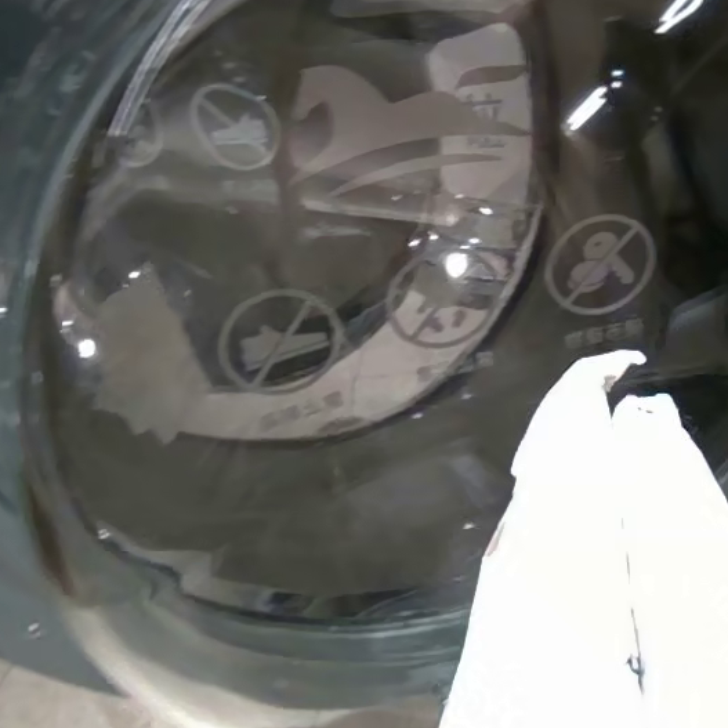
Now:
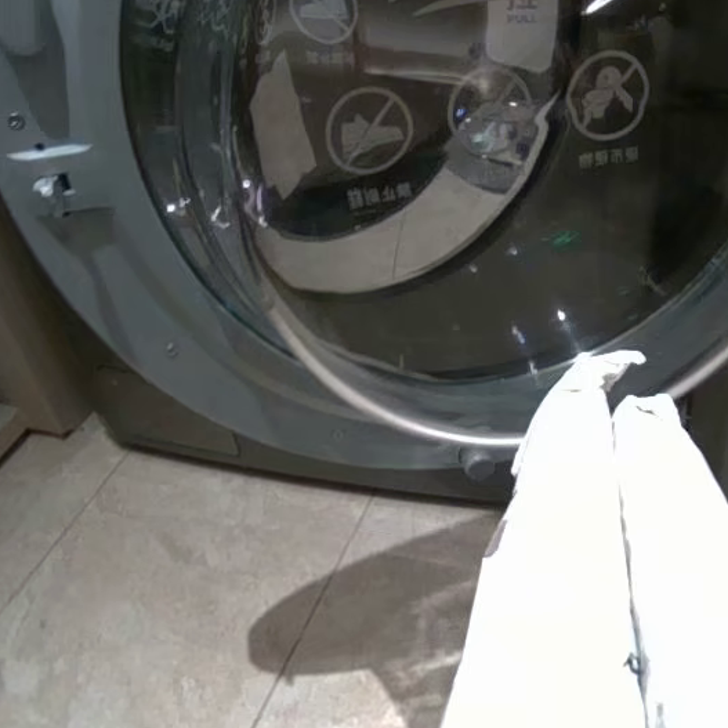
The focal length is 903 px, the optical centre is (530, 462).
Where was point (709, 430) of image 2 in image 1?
out of view
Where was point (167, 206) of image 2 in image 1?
[0, 474]
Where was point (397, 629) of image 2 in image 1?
out of view
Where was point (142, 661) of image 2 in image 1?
out of view
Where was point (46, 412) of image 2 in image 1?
out of view
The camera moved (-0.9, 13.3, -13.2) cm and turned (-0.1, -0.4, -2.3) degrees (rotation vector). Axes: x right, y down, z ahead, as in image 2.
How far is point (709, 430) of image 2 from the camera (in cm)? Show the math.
In image 1: out of view, so can't triangulate
Estimated depth: about 89.0 cm
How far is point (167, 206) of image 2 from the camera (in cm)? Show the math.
In image 1: (0, 474)
Lens distortion: small
Corrected for the turn = (0, 474) rotated by (0.1, 0.4, 2.3) degrees = (8, 451)
Disparity in y = 451 - 206 = 245 px
Pixels from centre = 451 - 462 = -11 px
Depth = (focal length * move down - pixels from centre * move ahead) / disparity = (903 * 13.3 - (-11) * (-13.2)) / 245 = (12009.9 - 145.2) / 245 = 11864.7 / 245 = 48.4 cm
